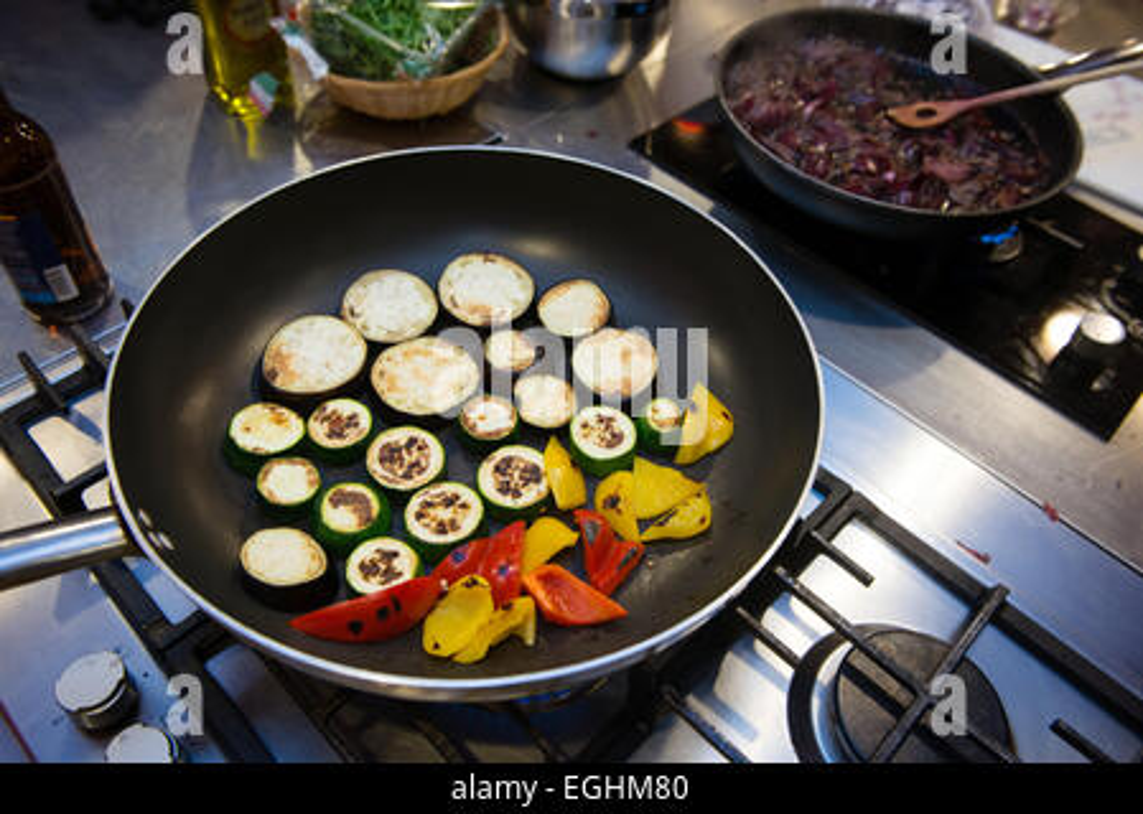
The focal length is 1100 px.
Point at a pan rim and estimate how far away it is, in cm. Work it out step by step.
Position in the image: (464, 685)
Endpoints: (138, 543), (820, 431)
Apparent size = √((820 − 138)² + (543 − 431)²) = 691 px
Real size ≈ 31.7 cm
Distance from the camera = focal length × real size ÷ apparent size = 1100 × 31.7 ÷ 691 = 50.5 cm
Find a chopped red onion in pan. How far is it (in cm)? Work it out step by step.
Position in the image: (871, 146)
Endpoints: (729, 75), (1047, 184)
Apparent size = √((1047 − 729)² + (184 − 75)²) = 336 px
Real size ≈ 23.5 cm
Distance from the camera = focal length × real size ÷ apparent size = 1100 × 23.5 ÷ 336 = 76.9 cm
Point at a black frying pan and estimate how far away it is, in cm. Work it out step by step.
Position in the image: (917, 47)
Endpoints: (716, 85), (1080, 158)
Apparent size = √((1080 − 716)² + (158 − 85)²) = 371 px
Real size ≈ 25.8 cm
Distance from the camera = focal length × real size ÷ apparent size = 1100 × 25.8 ÷ 371 = 76.5 cm
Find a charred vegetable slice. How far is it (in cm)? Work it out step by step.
Position in the image: (372, 614)
Endpoints: (296, 629), (441, 593)
Apparent size = √((441 − 296)² + (629 − 593)²) = 149 px
Real size ≈ 7.6 cm
Distance from the camera = focal length × real size ÷ apparent size = 1100 × 7.6 ÷ 149 = 56.1 cm
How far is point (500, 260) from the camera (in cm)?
73.9
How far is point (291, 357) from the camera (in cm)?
68.2
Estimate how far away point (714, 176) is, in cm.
82.3
